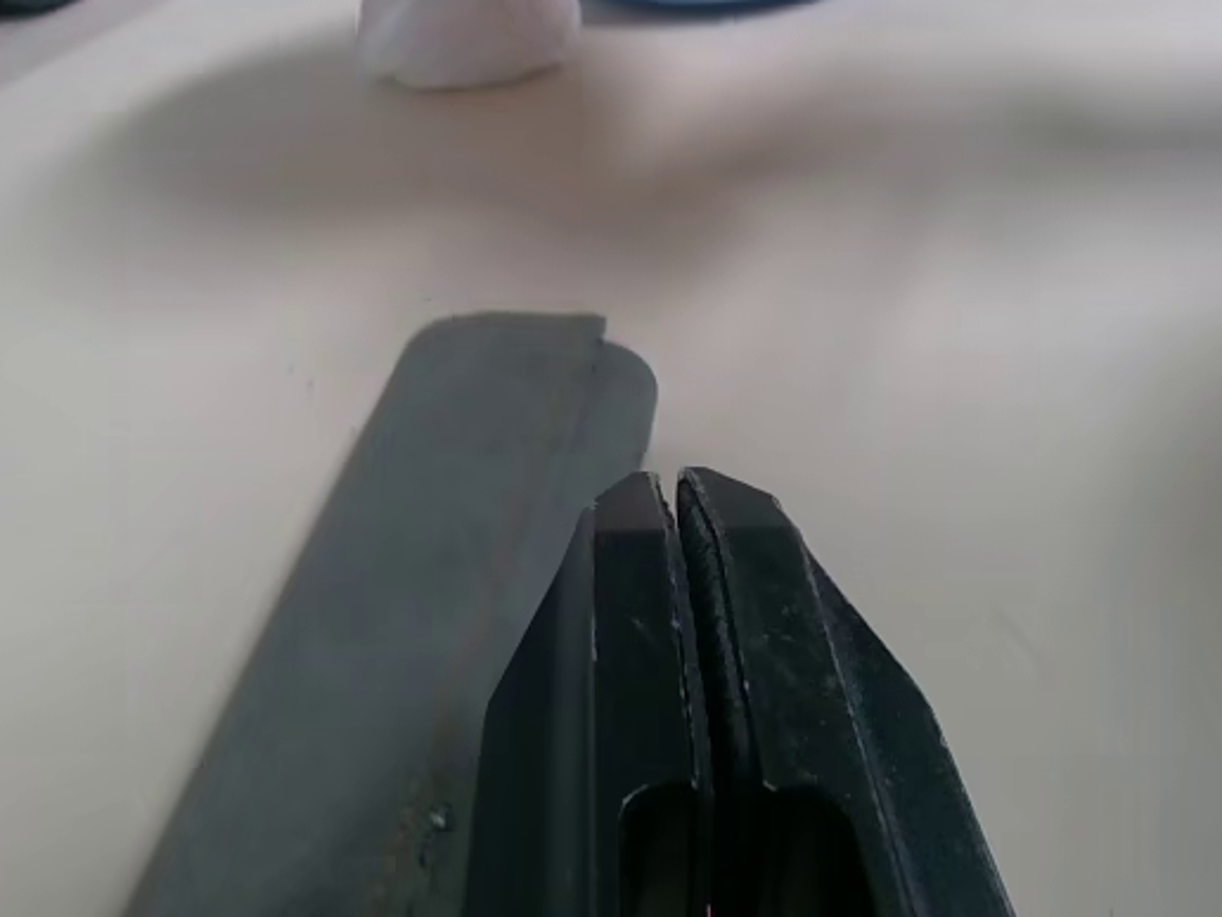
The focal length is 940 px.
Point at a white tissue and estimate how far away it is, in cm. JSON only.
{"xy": [484, 22], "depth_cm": 37.0}
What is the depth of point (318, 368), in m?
0.252
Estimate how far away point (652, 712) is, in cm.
6.2
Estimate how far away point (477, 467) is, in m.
0.204
